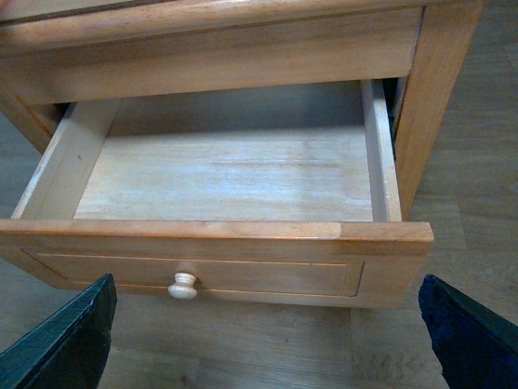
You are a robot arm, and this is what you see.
Does the round knob located at <181, 286> appear on the left or right relative to the tool tip? -> left
Please report the distance between the fingertips and the drawer located at <259, 276>. -> 207 millimetres
Estimate the vertical offset, in the tool frame, from the end-effector axis to the round knob located at <181, 286>. -> down by 149 millimetres
The round knob located at <181, 286> is how far from the camera? -> 312 millimetres
